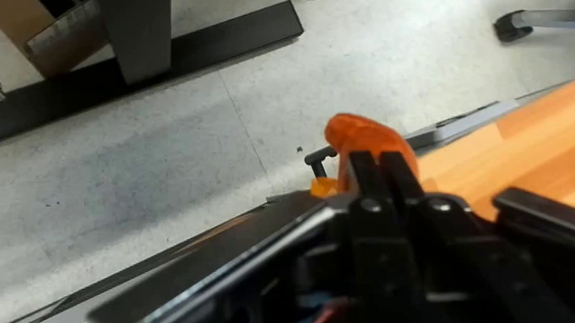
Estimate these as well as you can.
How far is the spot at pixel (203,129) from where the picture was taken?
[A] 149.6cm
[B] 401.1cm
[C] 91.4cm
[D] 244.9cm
C
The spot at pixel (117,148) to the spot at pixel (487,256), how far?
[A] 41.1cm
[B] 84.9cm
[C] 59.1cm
B
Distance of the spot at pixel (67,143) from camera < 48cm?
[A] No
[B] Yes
A
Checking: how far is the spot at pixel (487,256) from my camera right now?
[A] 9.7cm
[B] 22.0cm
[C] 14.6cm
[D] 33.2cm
A
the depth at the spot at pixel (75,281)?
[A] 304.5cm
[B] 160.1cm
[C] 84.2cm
C
